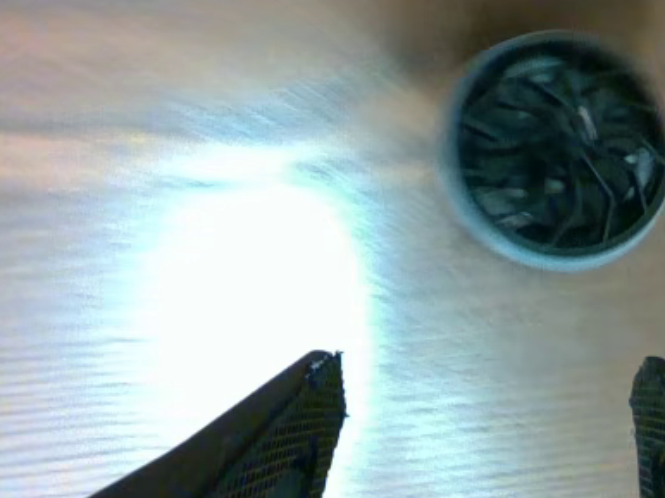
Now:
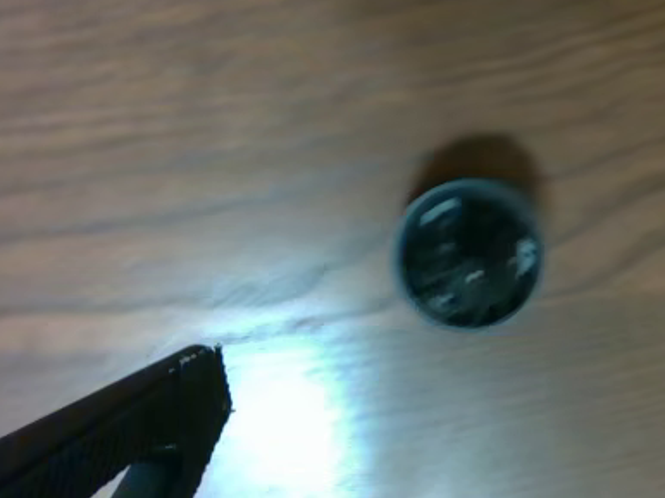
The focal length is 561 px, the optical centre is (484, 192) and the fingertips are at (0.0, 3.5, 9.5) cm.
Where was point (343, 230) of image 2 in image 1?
[375, 31]
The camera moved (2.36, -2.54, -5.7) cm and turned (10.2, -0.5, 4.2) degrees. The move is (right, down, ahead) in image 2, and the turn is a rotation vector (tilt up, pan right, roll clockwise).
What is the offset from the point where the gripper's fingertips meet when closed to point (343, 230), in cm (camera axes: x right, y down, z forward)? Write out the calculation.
In image 1: (375, 31)
Lens distortion: small
Without the rotation = (375, 31) rotated by (-10.2, 0.5, -4.2) degrees = (376, 143)
Shift in y = 143 − 230 = -87 px
Pixels from centre = 143 − 192 = -49 px
Depth = (focal length × move down − pixels from centre × move ahead) ÷ shift = (561 × (-2.54) − (-49) × (-5.7)) ÷ (-87) = (-1424.94 − 279.3) ÷ (-87) = -1704.24 ÷ (-87) = 19.6 cm
Right of the camera = (x − centre x) × depth ÷ focal length = (343 − 484) × 19.6 ÷ 561 = -4.9 cm
Down from the camera = (y − centre y) × depth ÷ focal length = (230 − 192) × 19.6 ÷ 561 = 1.3 cm
From the fingertips = (right, down, depth) − fingertips = (-4.9, 1.3, 19.6) − (0.0, 3.5, 9.5) = (-4.9, -2.2, 10.1) cm
Between the fingers? no
